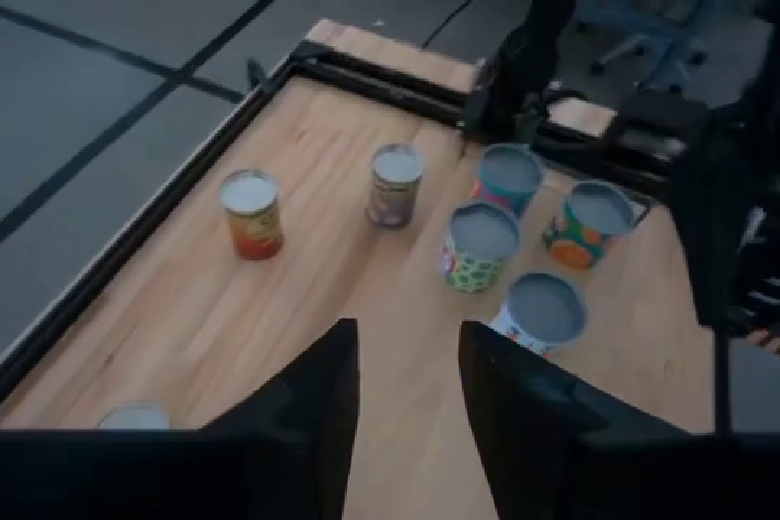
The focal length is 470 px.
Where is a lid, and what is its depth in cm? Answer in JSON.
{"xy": [548, 309], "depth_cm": 37.6}
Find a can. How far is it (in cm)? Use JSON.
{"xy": [249, 189], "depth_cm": 54.7}
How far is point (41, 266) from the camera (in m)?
1.578
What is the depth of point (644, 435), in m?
0.059
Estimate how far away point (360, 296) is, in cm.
59.2
